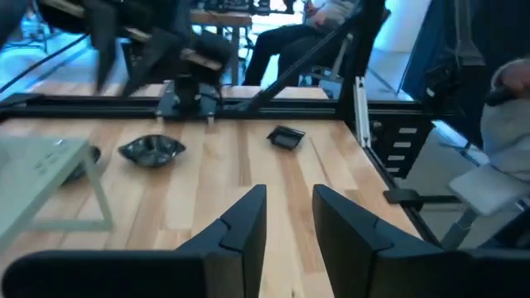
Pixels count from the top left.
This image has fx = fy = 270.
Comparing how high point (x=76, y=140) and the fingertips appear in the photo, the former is higher.
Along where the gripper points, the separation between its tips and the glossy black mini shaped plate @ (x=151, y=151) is 33.5 centimeters.
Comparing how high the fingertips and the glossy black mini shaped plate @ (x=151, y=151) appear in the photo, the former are lower.
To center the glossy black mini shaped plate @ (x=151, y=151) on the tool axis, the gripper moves 20.9 centimeters left and 10.2 centimeters down.
